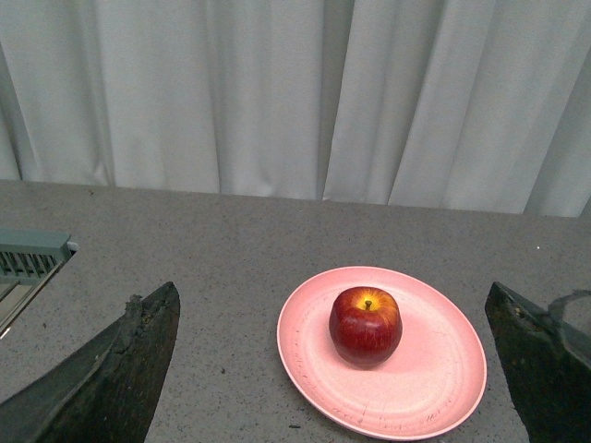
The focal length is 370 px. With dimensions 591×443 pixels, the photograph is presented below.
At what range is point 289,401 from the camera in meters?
0.36

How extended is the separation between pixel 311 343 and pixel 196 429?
0.15 m

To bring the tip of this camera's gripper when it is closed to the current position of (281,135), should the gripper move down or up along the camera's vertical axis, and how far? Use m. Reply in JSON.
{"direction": "up", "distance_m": 0.179}

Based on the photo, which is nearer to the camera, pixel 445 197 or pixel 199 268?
pixel 199 268

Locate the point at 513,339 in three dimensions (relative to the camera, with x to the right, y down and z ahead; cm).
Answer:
(5.2, 2.7, 8.7)

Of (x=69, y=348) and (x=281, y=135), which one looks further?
(x=281, y=135)

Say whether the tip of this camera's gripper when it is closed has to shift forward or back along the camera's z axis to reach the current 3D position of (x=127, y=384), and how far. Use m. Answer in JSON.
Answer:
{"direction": "back", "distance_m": 0.028}

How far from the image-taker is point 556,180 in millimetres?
684

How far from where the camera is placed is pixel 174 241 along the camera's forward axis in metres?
0.58

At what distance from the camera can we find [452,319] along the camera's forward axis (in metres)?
0.44

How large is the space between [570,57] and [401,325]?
0.51m

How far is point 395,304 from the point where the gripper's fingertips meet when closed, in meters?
0.30

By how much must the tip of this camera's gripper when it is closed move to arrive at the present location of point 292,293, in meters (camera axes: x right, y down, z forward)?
(-0.014, 0.070, 0.396)

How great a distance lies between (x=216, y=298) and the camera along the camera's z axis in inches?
18.92

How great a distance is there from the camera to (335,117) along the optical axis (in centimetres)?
62.6

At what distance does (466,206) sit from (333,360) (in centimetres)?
46.6

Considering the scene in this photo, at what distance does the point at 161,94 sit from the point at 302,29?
0.844ft

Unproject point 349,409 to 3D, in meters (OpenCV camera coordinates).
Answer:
(0.053, 0.177, 0.355)

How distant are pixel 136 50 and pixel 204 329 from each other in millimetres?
452

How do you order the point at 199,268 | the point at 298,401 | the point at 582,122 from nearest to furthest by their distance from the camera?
the point at 298,401 < the point at 199,268 < the point at 582,122

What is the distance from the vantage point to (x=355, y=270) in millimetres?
500

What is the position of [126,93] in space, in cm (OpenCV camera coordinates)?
(-28.5, -22.7, 62.1)

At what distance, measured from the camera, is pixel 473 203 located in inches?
27.90

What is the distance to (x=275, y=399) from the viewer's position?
36.5 cm

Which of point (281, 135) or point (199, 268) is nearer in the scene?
point (199, 268)

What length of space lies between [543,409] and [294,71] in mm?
583

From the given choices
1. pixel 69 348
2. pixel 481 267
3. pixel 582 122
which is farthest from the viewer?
pixel 582 122
